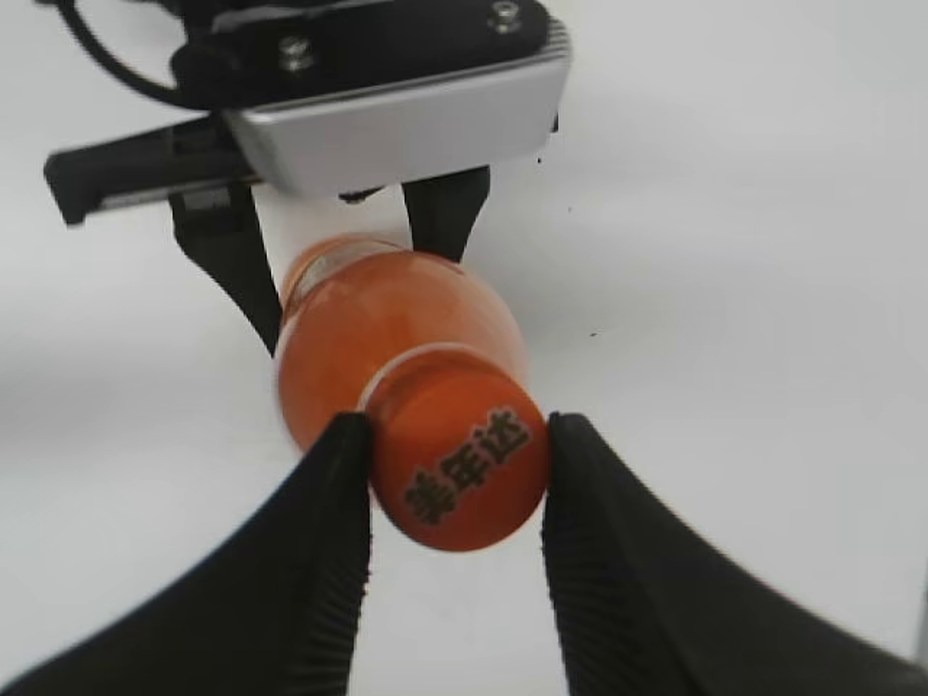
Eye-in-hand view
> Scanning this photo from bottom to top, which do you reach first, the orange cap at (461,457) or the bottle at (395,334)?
the orange cap
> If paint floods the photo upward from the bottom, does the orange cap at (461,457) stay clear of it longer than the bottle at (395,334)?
no
